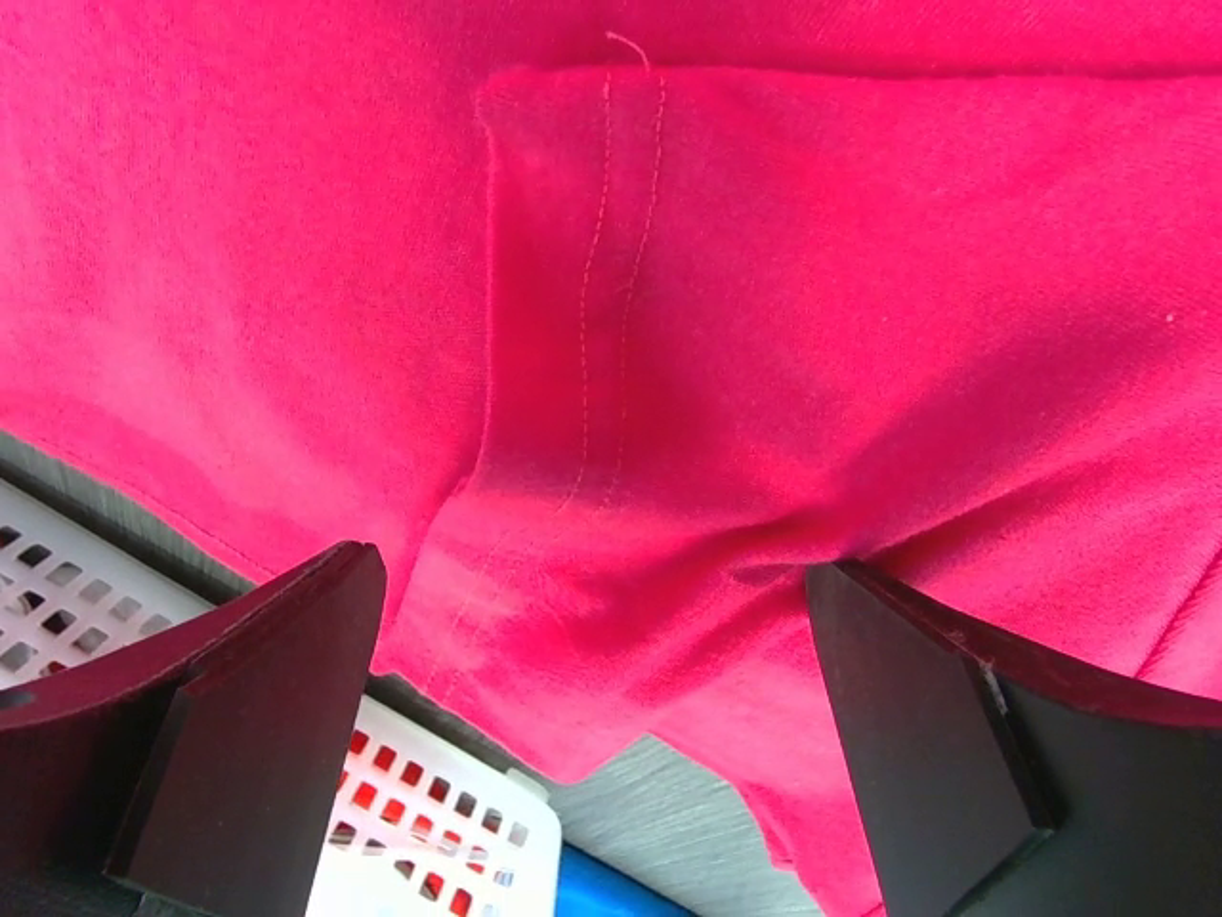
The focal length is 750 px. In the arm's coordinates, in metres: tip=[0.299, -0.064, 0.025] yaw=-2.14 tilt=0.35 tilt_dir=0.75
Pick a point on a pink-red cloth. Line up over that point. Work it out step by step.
Pink-red cloth: pixel (621, 335)
Where the gripper would land: (596, 554)
Offset right in the picture ≈ 0.003 m
Offset up in the picture ≈ 0.048 m
Picture right, in the arm's axes = (cos(yaw), sin(yaw)) = (cos(-2.14), sin(-2.14)) = (-0.539, -0.842)
Picture up, in the arm's axes = (-sin(yaw), cos(yaw)) = (0.842, -0.539)
Move = offset right · picture right + offset up · picture up = 0.003 · (-0.539, -0.842) + 0.048 · (0.842, -0.539) = (0.039, -0.028) m
Goal = tip + move = (0.299, -0.064) + (0.039, -0.028) = (0.338, -0.092) m
Length of the move = √(0.039² + (-0.028)²) = 0.048 m
Lined up already (within 0.02 m)? 0.048 ≥ 0.02, so no
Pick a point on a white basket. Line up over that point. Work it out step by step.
White basket: pixel (434, 831)
Where the gripper would land: (596, 554)
Offset right in the picture ≈ -0.046 m
Offset up in the picture ≈ -0.133 m
Picture right, in the arm's axes = (cos(yaw), sin(yaw)) = (cos(-2.14), sin(-2.14)) = (-0.539, -0.842)
Picture up, in the arm's axes = (-sin(yaw), cos(yaw)) = (0.842, -0.539)
Move = offset right · picture right + offset up · picture up = -0.046 · (-0.539, -0.842) + (-0.133) · (0.842, -0.539) = (-0.087, 0.110) m
Goal = tip + move = (0.299, -0.064) + (-0.087, 0.110) = (0.212, 0.046) m
Length of the move = √((-0.087)² + 0.110²) = 0.140 m
Lined up already (within 0.02 m)? 0.140 ≥ 0.02, so no
